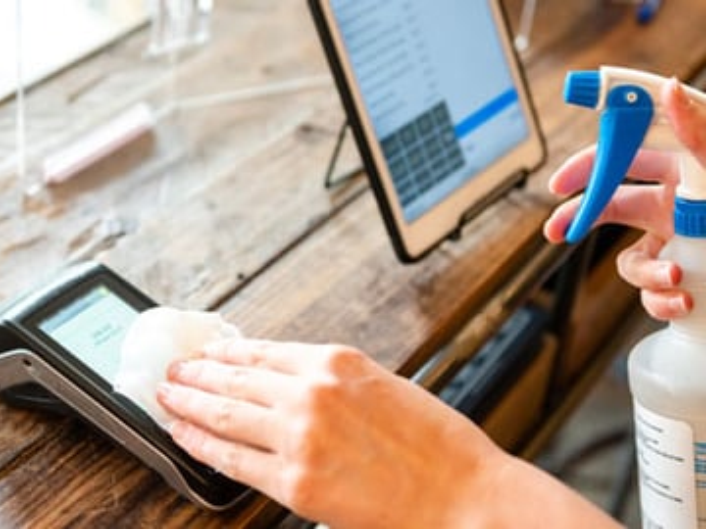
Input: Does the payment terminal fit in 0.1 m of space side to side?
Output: yes
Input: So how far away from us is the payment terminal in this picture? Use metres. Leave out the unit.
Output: 0.885
